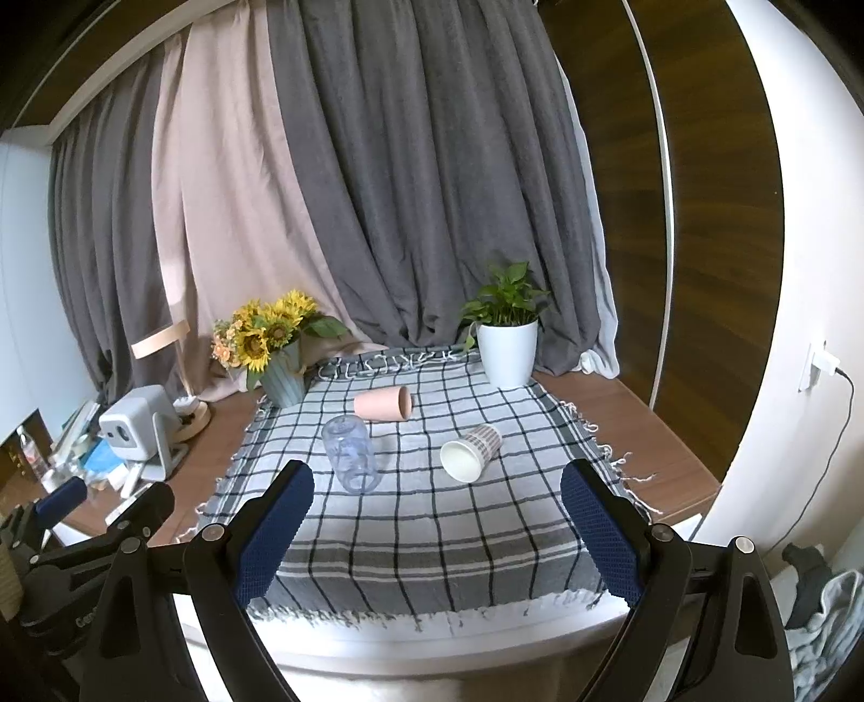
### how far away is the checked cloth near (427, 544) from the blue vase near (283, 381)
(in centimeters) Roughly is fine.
around 54 centimeters

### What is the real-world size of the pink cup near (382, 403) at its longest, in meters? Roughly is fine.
around 0.12 meters

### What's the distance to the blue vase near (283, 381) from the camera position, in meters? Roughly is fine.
around 0.75 meters

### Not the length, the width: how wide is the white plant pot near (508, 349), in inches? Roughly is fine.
around 5 inches

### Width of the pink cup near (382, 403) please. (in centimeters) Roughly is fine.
around 7 centimeters

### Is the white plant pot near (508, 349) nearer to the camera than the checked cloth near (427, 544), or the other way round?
the checked cloth

